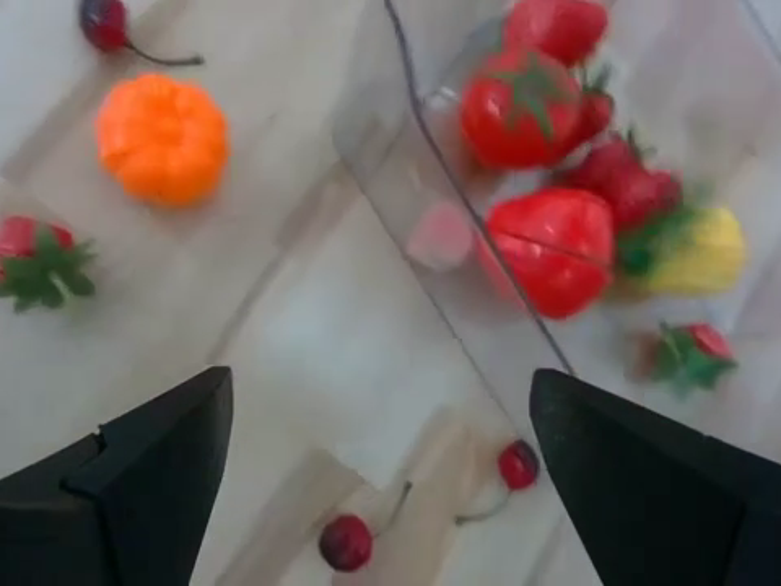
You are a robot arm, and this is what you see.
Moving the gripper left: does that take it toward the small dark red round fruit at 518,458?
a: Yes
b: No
b: No
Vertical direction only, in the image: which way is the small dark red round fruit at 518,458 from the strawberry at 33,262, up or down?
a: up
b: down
b: down
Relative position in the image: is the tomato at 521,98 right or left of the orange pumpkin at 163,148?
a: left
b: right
b: right
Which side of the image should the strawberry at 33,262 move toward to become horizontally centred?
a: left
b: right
b: right
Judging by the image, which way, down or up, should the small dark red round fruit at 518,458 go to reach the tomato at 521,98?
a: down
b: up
b: up
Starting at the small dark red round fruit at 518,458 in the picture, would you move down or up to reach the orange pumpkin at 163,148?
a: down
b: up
b: up
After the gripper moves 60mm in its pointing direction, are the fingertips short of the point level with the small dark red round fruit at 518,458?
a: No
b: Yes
b: Yes
